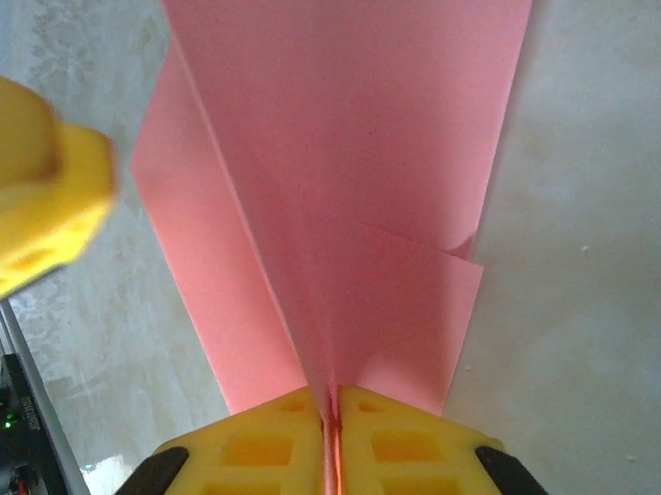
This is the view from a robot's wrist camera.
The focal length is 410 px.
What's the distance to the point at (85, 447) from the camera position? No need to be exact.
25 cm.
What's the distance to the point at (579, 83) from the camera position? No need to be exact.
7 cm.
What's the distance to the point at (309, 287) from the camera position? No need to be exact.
11 cm.
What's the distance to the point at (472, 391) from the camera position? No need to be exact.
8 cm.
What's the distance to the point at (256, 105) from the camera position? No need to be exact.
13 cm.
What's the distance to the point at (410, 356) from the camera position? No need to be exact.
9 cm.
